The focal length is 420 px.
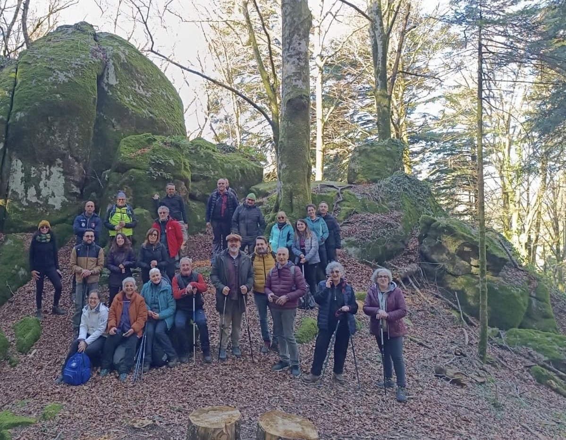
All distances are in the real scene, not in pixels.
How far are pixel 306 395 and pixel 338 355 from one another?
81cm

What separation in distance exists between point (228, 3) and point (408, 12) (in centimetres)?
807

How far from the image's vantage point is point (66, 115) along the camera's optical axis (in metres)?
11.1

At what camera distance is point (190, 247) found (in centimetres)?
1115

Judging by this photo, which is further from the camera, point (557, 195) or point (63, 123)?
point (557, 195)

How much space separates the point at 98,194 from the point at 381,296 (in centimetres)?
869

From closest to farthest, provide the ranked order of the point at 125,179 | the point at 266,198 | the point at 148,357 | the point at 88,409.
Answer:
the point at 88,409
the point at 148,357
the point at 125,179
the point at 266,198

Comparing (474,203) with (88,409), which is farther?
(474,203)

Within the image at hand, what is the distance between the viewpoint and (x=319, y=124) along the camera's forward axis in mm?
22281

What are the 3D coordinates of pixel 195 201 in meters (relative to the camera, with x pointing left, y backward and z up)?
(2.61, -12.40, 0.56)

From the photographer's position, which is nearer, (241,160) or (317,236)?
(317,236)

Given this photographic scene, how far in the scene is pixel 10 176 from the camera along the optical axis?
34.0ft

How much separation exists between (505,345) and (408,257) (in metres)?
3.17

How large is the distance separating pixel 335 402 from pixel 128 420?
2.61 m

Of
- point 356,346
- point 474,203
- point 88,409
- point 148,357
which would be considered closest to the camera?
point 88,409

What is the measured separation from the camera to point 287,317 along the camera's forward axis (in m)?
6.29

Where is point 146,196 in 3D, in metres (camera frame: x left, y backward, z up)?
(3.45, -10.52, 0.59)

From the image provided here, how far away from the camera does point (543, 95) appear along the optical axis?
1742cm

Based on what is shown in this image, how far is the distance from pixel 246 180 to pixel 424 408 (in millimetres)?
9978

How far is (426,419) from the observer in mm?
5543

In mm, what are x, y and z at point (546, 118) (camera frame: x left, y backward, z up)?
(-7945, -12578, 3042)

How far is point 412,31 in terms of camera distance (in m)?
23.0

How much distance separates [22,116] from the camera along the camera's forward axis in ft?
34.8
